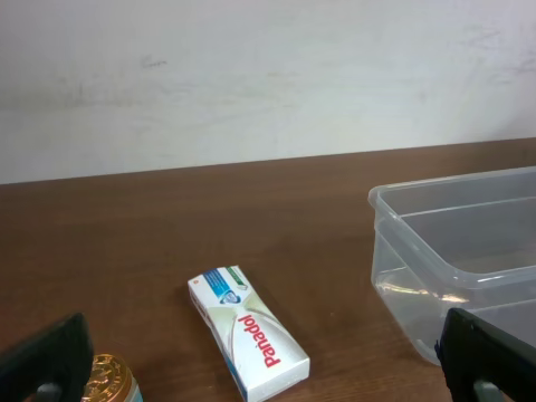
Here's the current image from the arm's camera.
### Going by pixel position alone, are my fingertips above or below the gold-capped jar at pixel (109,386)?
above

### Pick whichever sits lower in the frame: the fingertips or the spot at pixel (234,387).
the spot at pixel (234,387)

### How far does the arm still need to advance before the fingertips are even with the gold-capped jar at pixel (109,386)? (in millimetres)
70

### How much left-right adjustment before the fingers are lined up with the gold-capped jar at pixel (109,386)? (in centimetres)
9 left

